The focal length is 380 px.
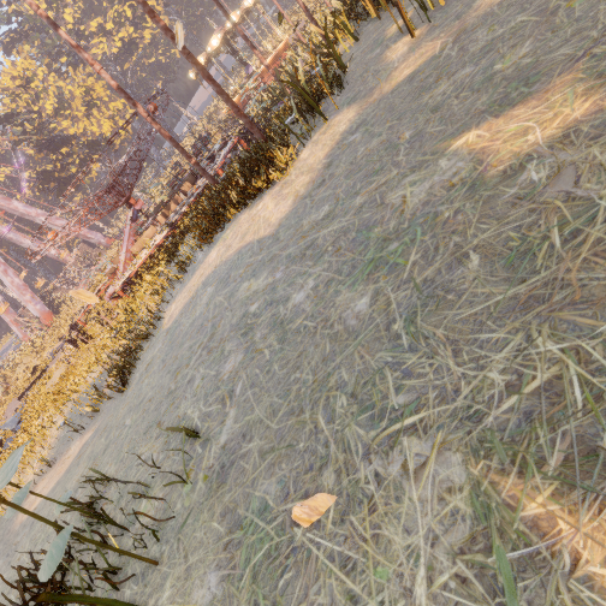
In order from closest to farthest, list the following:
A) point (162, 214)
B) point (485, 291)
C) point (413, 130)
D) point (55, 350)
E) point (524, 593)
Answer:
point (524, 593) → point (485, 291) → point (413, 130) → point (162, 214) → point (55, 350)

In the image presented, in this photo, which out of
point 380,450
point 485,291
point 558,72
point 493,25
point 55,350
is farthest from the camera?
point 55,350

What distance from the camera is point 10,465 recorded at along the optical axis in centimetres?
201

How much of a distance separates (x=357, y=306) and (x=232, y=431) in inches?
52.2

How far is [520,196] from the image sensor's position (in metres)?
2.34

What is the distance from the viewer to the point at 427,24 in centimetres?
668

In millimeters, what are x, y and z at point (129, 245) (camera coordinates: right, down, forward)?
(-7483, -2398, 16306)

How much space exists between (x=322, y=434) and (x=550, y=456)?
1.12 meters

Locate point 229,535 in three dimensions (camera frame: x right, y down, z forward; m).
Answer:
(-0.44, 1.37, 2.14)

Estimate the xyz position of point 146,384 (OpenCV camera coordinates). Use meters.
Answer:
(-2.37, 1.23, 5.59)

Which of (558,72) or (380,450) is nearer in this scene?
(380,450)

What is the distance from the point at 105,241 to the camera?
52.4 meters

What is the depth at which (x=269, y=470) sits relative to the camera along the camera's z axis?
7.43 ft

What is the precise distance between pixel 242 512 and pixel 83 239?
6008cm

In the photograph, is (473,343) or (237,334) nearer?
(473,343)

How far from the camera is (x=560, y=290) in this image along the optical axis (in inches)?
69.2

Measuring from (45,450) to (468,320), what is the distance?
9642 millimetres

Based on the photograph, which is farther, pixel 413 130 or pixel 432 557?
pixel 413 130

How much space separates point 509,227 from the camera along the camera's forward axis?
2232mm

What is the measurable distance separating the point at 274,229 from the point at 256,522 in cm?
416

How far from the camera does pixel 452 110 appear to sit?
12.6ft

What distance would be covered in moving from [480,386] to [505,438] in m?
0.26

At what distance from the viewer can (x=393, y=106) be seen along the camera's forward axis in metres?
5.26
